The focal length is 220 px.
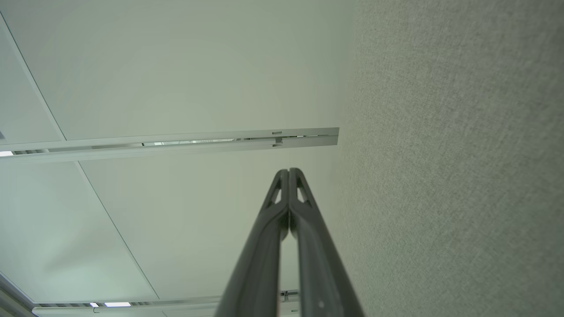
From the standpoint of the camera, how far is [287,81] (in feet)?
2.32

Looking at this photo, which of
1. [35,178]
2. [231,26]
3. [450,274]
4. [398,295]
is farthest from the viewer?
[35,178]

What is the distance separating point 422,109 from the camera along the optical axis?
7.20 inches

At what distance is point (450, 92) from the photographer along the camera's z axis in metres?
0.15

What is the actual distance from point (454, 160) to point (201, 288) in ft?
4.77

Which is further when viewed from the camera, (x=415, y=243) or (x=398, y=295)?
(x=398, y=295)

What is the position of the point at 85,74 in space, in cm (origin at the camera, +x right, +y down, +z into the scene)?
(-61.6, -26.4, 66.4)

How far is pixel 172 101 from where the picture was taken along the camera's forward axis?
28.44 inches

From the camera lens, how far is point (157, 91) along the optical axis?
0.70 m

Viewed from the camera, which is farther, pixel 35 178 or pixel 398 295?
pixel 35 178

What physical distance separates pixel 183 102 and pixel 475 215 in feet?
2.55

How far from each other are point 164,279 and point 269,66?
1.25 metres

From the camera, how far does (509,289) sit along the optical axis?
0.12 metres

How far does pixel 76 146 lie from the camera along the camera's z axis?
0.77 meters

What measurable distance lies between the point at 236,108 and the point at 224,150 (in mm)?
171

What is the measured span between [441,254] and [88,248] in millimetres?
1355

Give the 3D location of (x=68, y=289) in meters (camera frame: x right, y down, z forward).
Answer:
(-1.145, 0.715, 1.115)

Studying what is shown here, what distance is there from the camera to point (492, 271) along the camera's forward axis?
12.6 centimetres

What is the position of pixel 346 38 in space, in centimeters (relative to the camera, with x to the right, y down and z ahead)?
(19.5, -35.6, 64.2)

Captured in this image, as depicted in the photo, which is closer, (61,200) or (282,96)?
(282,96)

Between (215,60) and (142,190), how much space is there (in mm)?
599

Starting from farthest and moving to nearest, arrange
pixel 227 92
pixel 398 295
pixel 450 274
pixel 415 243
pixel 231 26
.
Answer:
pixel 227 92 → pixel 231 26 → pixel 398 295 → pixel 415 243 → pixel 450 274

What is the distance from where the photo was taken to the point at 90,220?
2.980 ft
